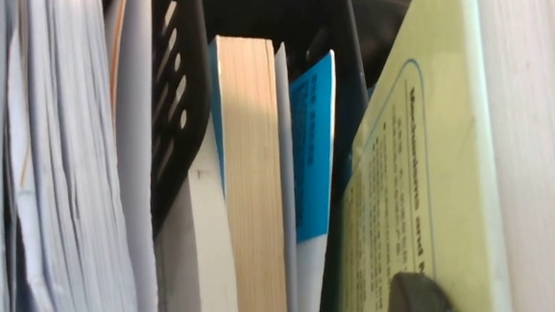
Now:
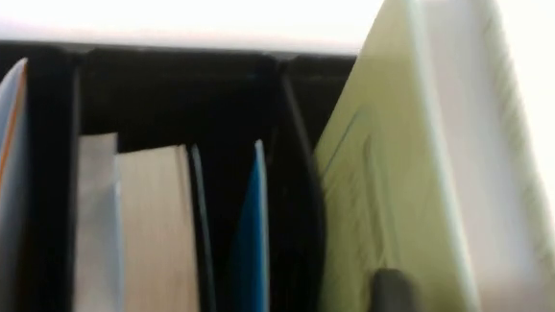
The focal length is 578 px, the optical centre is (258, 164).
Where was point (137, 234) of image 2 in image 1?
[240, 114]
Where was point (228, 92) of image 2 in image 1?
out of view
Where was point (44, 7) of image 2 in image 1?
out of view
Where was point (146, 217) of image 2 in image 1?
[246, 100]
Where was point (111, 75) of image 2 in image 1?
out of view
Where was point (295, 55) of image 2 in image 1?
out of view
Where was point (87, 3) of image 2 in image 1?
out of view
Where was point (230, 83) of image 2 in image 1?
out of view
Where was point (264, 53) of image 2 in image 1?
out of view
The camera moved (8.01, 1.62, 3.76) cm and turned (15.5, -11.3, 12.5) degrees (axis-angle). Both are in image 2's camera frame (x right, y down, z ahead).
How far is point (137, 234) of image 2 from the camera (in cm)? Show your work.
Match in image 1: (240, 114)
Lens distortion: small
With the camera's turn undone = (240, 114) rotated by (-15.5, 11.3, -12.5) degrees = (362, 264)
Shift in x = 362 - 137 = 225 px
Pixels from centre = 362 - 258 = 104 px
Depth = (focal length * move right - pixels from centre * move ahead) / shift = (578 * 8.01 - 104 * 3.76) / 225 = (4629.78 - 391.04) / 225 = 4238.74 / 225 = 18.8 cm
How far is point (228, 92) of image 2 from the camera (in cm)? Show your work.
Match in image 1: out of view, so can't triangulate
Estimated depth ~ 26.2 cm
